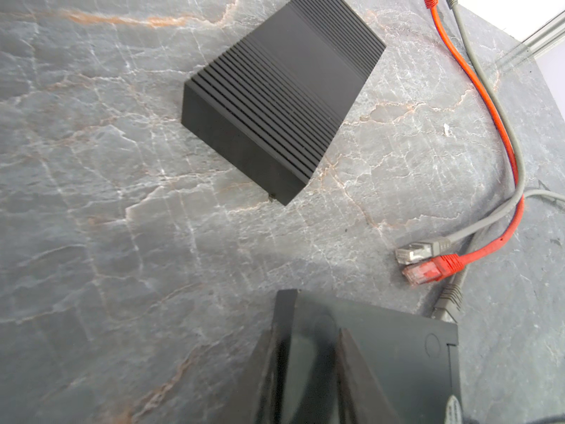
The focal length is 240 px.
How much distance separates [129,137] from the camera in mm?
115

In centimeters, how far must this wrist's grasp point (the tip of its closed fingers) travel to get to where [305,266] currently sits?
4.2

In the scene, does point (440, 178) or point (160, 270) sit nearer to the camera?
point (160, 270)

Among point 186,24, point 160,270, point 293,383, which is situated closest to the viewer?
point 293,383

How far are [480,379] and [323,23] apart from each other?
24.7 cm

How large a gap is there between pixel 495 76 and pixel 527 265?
26.4 cm

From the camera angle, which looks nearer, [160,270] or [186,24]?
[160,270]

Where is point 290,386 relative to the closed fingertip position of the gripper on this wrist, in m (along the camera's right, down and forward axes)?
(-0.004, 0.006, -0.012)

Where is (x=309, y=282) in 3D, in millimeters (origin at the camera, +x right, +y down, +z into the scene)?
(15, 35, 128)

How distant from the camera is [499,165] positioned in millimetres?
249

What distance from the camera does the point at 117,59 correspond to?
0.123 meters

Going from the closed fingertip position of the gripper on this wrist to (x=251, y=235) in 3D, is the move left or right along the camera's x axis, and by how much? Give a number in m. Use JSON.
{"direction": "left", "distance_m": 0.023}

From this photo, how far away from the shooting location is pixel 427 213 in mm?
179

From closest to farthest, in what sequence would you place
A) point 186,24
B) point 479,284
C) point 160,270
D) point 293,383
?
point 293,383, point 160,270, point 186,24, point 479,284

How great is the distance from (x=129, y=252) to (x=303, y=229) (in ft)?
0.266

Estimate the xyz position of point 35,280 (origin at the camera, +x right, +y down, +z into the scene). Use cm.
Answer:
(-8.5, 2.2, 9.1)

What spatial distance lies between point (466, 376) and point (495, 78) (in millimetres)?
377

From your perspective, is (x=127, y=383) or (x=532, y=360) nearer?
(x=127, y=383)

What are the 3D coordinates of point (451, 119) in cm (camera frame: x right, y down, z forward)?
(17.7, -9.0, 23.3)

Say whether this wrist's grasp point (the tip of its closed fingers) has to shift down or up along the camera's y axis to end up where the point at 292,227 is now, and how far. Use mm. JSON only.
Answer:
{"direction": "up", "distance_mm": 41}

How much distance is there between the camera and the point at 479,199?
0.214 meters

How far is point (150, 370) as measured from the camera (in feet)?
0.312

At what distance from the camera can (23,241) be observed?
0.093 metres

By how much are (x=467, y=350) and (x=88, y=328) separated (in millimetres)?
213

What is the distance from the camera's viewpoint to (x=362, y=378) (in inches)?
2.63

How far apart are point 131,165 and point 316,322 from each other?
0.333ft

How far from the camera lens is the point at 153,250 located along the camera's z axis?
106 mm
